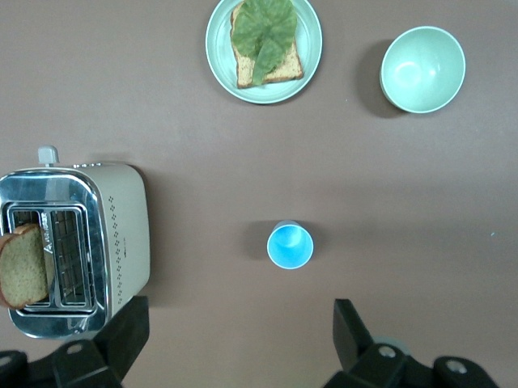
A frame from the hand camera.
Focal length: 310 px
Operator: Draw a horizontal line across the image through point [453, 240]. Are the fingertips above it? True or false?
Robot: False
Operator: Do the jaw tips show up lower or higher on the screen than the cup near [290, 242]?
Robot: Lower
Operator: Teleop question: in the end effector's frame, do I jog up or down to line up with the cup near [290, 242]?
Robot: down
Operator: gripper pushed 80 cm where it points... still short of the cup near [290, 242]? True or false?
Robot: False
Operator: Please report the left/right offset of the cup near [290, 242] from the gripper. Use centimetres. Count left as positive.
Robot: -6.4
